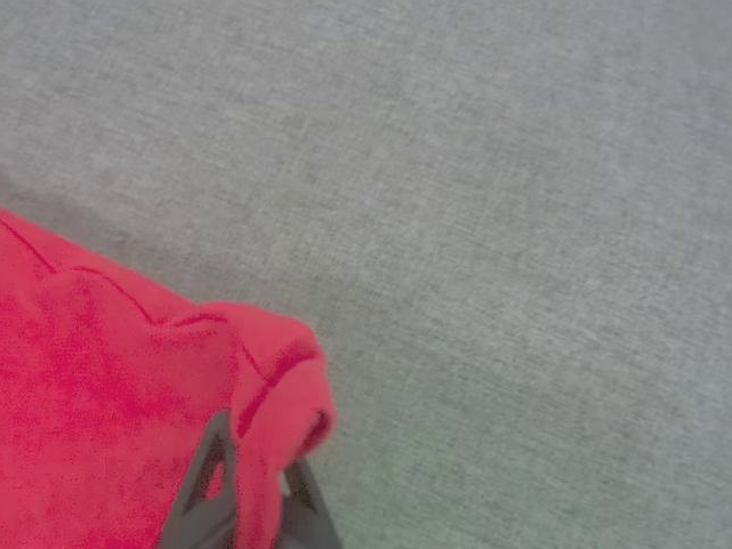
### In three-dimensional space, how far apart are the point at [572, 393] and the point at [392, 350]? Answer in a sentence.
Going straight from the point at [572, 393] to the point at [392, 350] covers 2.1 inches.

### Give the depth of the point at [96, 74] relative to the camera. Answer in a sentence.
From the lens, the point at [96, 74] is about 7.4 inches away.

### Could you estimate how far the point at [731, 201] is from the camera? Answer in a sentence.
Along the camera's viewing axis, the point at [731, 201] is 8.5 inches out.

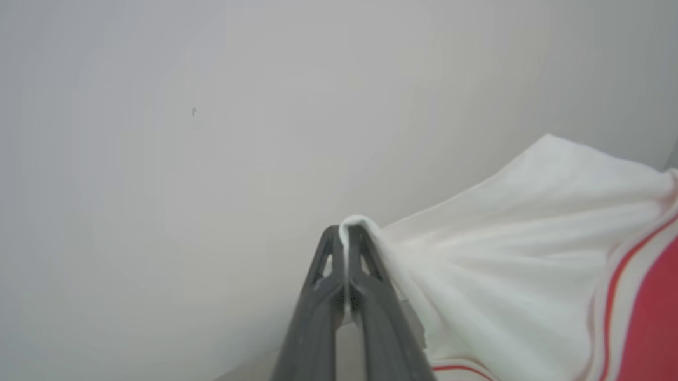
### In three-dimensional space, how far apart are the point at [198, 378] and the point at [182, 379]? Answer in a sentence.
Going straight from the point at [198, 378] to the point at [182, 379] covers 1.0 inches.

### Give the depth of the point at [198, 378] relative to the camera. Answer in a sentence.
From the lens, the point at [198, 378] is about 21.9 inches away.

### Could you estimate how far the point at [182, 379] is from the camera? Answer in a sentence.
Along the camera's viewing axis, the point at [182, 379] is 21.6 inches out.

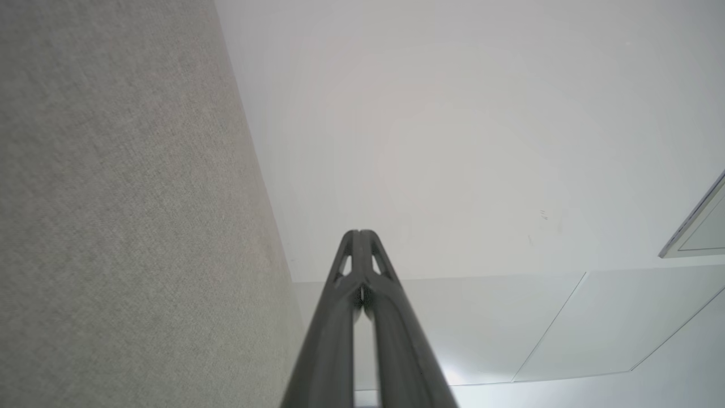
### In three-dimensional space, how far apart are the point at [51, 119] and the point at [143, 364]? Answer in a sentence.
Going straight from the point at [51, 119] to the point at [143, 364] covers 6.2 inches.

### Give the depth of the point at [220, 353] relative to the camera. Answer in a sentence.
From the lens, the point at [220, 353] is about 10.4 inches away.

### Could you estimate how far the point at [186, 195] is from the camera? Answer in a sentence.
Along the camera's viewing axis, the point at [186, 195] is 8.9 inches out.

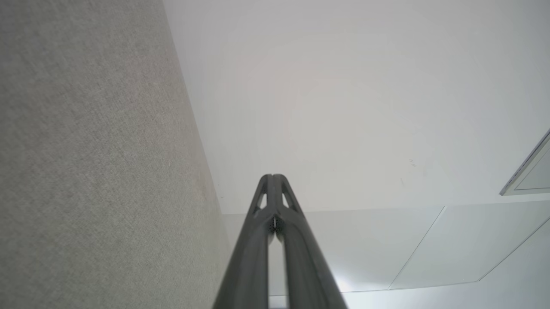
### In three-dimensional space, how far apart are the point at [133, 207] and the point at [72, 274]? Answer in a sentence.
Going straight from the point at [133, 207] to the point at [72, 274] covers 2.8 inches.

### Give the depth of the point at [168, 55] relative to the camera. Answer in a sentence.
From the lens, the point at [168, 55] is about 12.1 inches away.

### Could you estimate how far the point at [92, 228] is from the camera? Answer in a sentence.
Along the camera's viewing axis, the point at [92, 228] is 6.4 inches out.

